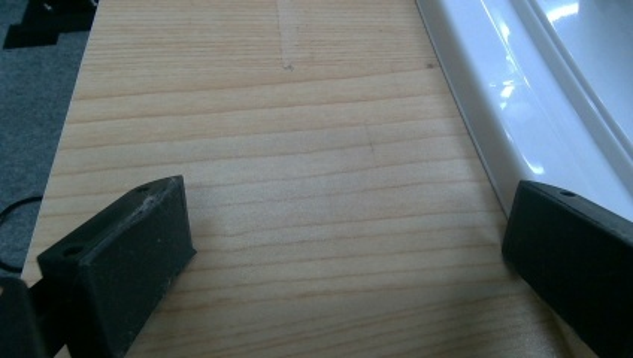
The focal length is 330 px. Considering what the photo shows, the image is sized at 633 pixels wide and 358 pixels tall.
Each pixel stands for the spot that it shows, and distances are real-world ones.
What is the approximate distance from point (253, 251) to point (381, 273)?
0.129ft

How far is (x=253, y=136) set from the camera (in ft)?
0.379

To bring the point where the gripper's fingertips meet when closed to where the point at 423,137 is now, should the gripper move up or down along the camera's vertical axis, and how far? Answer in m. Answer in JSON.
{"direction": "up", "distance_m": 0.022}

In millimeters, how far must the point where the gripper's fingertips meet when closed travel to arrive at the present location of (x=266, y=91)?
51

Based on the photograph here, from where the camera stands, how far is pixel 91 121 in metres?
0.117

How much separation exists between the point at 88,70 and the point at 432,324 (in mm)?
153

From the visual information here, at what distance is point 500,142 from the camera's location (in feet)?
0.364

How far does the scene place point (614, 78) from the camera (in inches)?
5.00

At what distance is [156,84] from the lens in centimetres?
12.5

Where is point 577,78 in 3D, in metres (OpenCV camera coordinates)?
(0.103, -0.040, 0.127)

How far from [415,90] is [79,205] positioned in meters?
0.124

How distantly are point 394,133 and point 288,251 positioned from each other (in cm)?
5.6

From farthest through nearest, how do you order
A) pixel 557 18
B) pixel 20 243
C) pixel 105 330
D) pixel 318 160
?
pixel 20 243 → pixel 557 18 → pixel 318 160 → pixel 105 330

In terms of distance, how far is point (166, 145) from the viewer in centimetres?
11.4

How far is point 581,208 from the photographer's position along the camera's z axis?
0.069 m

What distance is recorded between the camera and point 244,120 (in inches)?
4.67

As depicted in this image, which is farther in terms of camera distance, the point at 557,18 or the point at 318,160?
the point at 557,18

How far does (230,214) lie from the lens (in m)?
0.104

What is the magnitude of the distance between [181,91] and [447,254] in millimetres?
110

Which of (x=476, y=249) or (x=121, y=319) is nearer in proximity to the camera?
(x=121, y=319)

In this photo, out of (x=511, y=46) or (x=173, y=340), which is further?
(x=511, y=46)

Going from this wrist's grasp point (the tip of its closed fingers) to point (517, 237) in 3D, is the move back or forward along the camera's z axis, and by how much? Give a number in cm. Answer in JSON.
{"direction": "back", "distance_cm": 3.1}

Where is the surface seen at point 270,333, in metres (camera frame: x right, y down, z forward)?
(-0.013, 0.043, 0.089)

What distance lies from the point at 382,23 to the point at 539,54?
0.065 metres

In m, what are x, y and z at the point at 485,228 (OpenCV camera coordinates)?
(0.054, 0.016, 0.102)

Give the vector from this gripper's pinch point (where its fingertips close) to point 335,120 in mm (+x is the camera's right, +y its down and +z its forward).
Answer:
(-3, -29, 5)

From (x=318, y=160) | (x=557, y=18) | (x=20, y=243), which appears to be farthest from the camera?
(x=20, y=243)
